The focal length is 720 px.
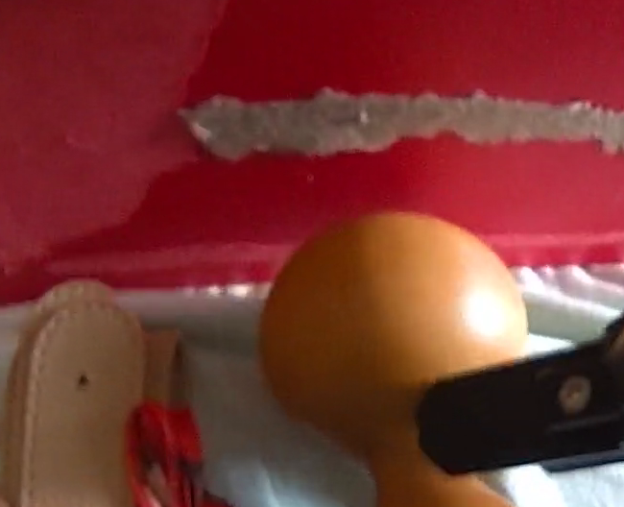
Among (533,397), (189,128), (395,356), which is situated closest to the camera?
(533,397)

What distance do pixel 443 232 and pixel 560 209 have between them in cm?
5.1

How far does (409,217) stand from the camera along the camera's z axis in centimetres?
13.9

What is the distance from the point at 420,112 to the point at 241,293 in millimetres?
74

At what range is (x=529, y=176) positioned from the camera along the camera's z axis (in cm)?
16.1

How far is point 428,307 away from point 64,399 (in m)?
0.09

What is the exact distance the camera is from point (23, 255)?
0.590ft

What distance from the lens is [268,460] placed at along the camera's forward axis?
0.17m

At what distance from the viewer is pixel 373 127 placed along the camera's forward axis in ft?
0.49

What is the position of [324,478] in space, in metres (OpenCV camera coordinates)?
(0.002, 0.053, 0.164)

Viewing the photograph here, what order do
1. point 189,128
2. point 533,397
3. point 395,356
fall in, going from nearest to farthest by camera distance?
point 533,397, point 395,356, point 189,128

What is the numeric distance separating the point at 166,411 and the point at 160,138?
0.06m

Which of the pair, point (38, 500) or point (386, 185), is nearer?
point (38, 500)

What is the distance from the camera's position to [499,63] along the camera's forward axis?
13.4 centimetres

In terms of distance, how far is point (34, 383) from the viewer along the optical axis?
0.511ft

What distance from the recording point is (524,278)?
0.19m

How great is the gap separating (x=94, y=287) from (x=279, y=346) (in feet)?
0.19

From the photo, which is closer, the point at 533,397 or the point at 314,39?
the point at 533,397

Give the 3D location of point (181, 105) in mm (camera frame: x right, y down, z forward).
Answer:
(-27, -30, 143)

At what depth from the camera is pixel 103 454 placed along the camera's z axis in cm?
14.9

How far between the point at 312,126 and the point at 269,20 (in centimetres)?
2.8

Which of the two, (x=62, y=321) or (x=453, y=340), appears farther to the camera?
(x=62, y=321)

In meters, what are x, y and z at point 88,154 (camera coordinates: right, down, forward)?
(-0.050, -0.023, 0.153)
